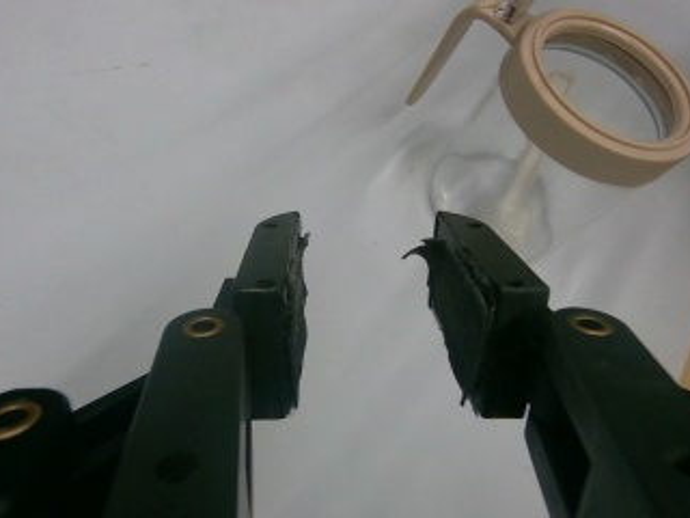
> Which sits in front relative to the camera, the point at [16, 201] or the jar at [568, 130]?
Options: the jar at [568, 130] | the point at [16, 201]
the jar at [568, 130]
> Does the point at [600, 452] appear closer to the camera than the point at [343, 443] in this picture?
Options: Yes | No
Yes
> How far would I have to move to get from the jar at [568, 130] to the point at [5, 363] in a straight line?
Options: 15.2 inches | 8.7 inches | 5.0 inches
8.7 inches
> Out of the point at [5, 363] and the point at [354, 201], which one is the farther away?
Options: the point at [354, 201] | the point at [5, 363]
the point at [354, 201]
